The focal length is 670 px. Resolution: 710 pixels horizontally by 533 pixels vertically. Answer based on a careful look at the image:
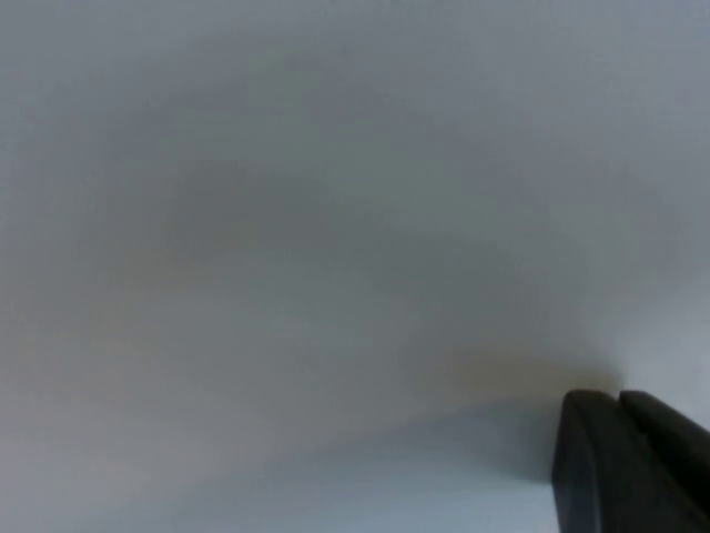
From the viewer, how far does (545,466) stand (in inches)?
4.89

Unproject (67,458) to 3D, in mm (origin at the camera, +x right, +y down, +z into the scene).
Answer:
(-50, 31, 120)

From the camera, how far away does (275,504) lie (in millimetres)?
128

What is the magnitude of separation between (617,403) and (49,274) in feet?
0.319

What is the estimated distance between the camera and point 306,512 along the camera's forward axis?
128mm

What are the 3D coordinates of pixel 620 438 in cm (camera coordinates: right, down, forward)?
(3.7, 2.2, 9.4)

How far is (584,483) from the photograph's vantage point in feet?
0.320

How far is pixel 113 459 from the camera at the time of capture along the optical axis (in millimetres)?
121

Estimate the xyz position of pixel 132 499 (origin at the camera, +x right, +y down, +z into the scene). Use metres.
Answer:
(-0.039, 0.039, 0.122)

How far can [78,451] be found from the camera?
12.1 centimetres

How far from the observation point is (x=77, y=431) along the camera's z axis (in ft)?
0.395

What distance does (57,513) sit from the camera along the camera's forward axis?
0.394 ft

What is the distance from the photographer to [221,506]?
12.6 centimetres

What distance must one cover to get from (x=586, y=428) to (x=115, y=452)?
80mm
